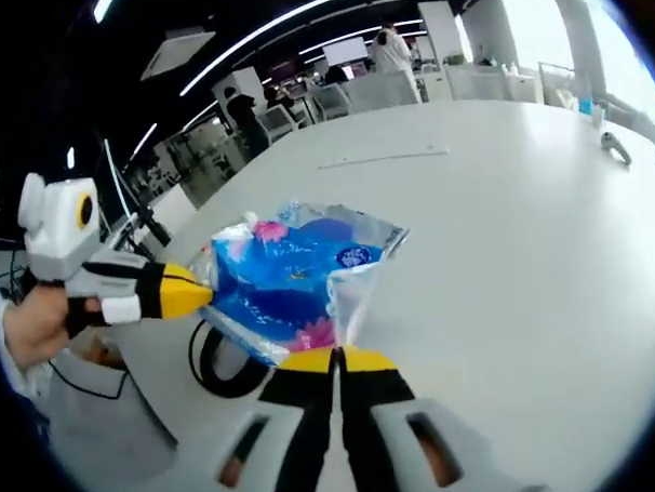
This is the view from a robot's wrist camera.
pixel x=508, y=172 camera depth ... 271 mm
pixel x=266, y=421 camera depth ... 52 mm
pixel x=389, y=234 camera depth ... 249 mm
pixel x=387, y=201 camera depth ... 325 mm
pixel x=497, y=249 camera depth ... 193 mm
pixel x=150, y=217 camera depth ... 607 mm
